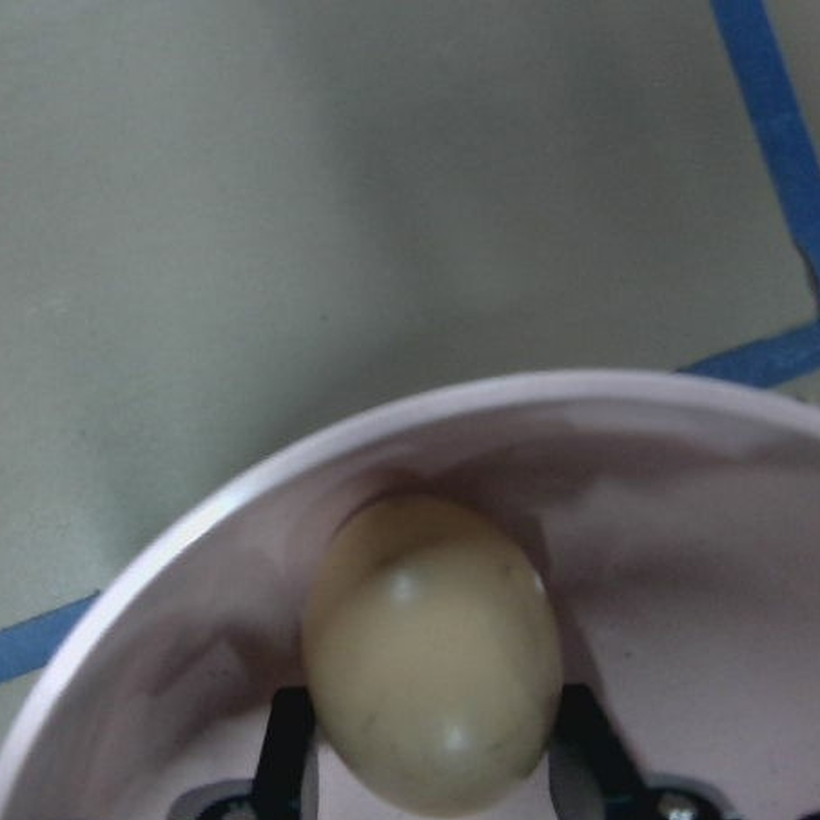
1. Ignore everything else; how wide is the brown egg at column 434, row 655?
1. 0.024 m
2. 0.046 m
2. 0.046 m
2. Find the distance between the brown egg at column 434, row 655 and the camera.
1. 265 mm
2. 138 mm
2. 138 mm
